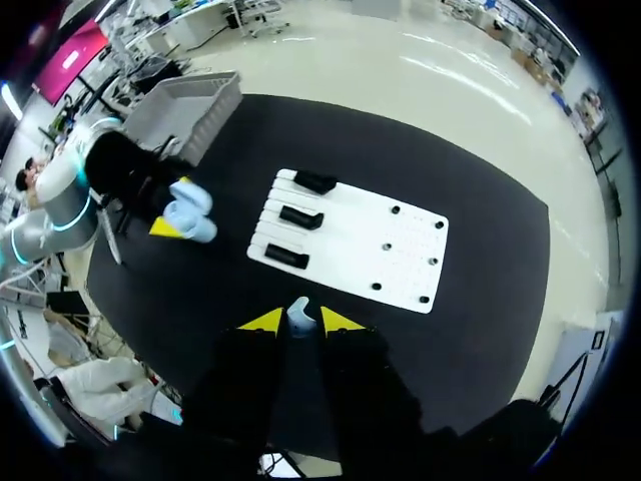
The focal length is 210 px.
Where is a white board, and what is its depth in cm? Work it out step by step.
Pixel: (373, 253)
Opposite edges: (336, 289), (366, 191)
Size in pixels = √((366 - 336)² + (289 - 191)²) = 102 px
Real size ≈ 15.6 cm
Distance = focal length × real size / size in pixels = 210 × 15.6 / 102 = 32.1 cm
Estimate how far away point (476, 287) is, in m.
0.267
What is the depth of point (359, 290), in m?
0.288
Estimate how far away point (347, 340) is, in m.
0.078
